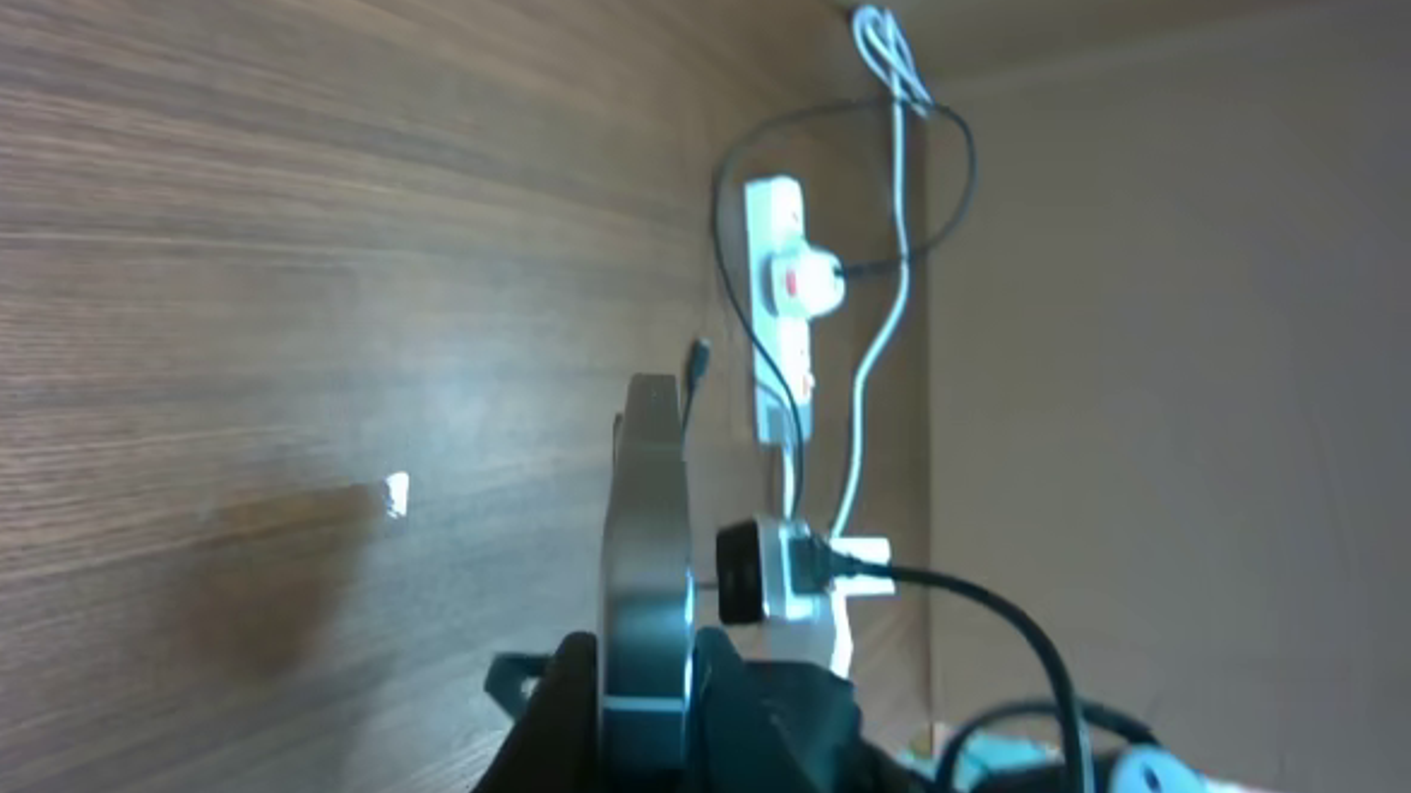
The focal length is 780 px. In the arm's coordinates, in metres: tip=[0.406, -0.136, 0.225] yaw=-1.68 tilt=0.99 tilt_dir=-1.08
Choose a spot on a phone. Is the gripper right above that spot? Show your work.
Phone: pixel (647, 527)
Going straight down, the gripper lands at: (43, 514)
Error right in the image: about -0.014 m (measured in the arm's xy plane; from this camera angle, the point appears right of the landing spot)
Error up in the image: about 0.020 m
Image right, in the arm's axes = (cos(yaw), sin(yaw)) = (cos(-1.68), sin(-1.68)) = (-0.109, -0.994)
Image up, in the arm's axes = (-sin(yaw), cos(yaw)) = (0.994, -0.109)
Move = error right * image right + error up * image up = -0.014 * (-0.109, -0.994) + 0.020 * (0.994, -0.109) = (0.021, 0.012) m
New position = tip + move = (0.406, -0.136) + (0.021, 0.012) = (0.427, -0.124) m
Distance to move = sqrt(0.021^2 + 0.012^2) = 0.024 m
Lined up (within 0.02 m)? 0.024 >= 0.02, so no
